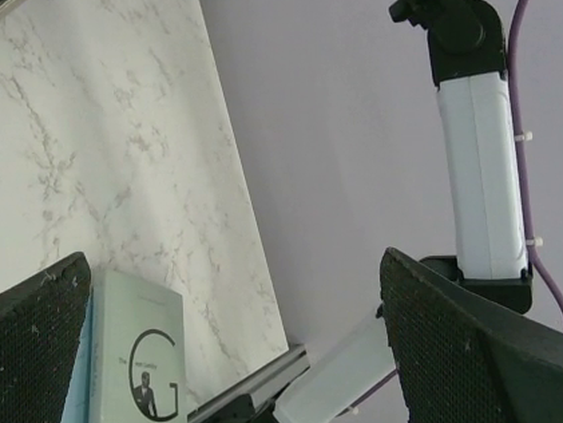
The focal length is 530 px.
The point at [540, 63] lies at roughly thirty inches from the camera.
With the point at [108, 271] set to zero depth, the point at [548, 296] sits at eight inches.
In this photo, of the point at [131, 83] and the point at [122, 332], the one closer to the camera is the point at [122, 332].
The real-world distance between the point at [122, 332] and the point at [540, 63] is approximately twenty-six inches.
